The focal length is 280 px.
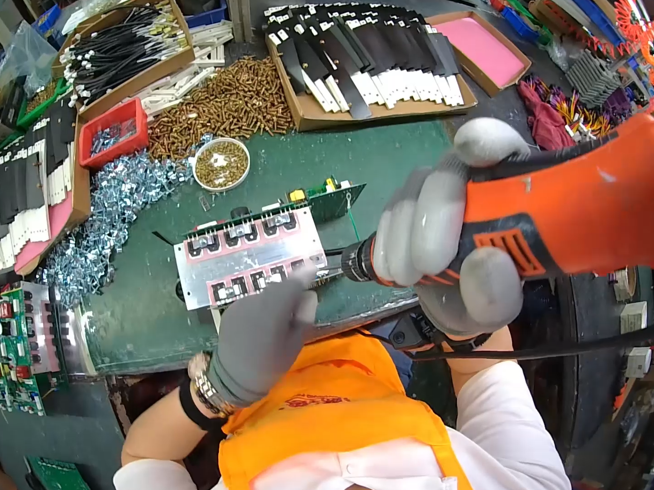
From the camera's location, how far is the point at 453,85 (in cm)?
53.2

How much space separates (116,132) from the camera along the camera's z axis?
0.400 meters

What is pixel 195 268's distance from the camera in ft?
0.966

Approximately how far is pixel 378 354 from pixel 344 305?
14.0 centimetres

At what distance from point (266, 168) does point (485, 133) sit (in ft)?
1.363

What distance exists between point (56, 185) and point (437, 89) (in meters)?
0.843

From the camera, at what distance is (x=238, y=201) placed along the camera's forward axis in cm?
43.7

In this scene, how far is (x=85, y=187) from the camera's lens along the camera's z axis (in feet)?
1.147

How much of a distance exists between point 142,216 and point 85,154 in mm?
185

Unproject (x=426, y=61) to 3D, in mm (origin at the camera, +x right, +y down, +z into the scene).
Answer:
(233, -407, 501)

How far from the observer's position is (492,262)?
0.083 meters

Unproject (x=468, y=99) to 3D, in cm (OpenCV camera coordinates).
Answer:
(33.9, -33.6, 53.0)

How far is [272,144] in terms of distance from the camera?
463mm

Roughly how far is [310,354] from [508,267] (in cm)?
43.3

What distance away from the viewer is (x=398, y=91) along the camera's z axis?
1.672 feet

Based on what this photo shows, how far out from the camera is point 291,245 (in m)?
0.317

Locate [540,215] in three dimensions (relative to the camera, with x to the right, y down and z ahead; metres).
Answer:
(0.074, -0.010, 0.075)
